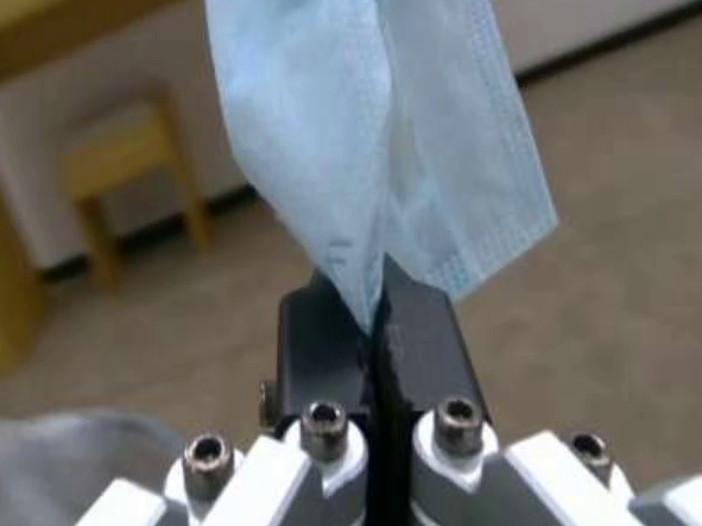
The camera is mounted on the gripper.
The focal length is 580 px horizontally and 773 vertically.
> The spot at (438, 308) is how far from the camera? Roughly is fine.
The spot at (438, 308) sits about 12 cm away.
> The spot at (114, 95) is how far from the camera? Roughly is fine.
The spot at (114, 95) sits about 183 cm away.
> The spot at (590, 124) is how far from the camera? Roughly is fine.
The spot at (590, 124) sits about 169 cm away.
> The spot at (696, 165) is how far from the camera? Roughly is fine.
The spot at (696, 165) sits about 138 cm away.
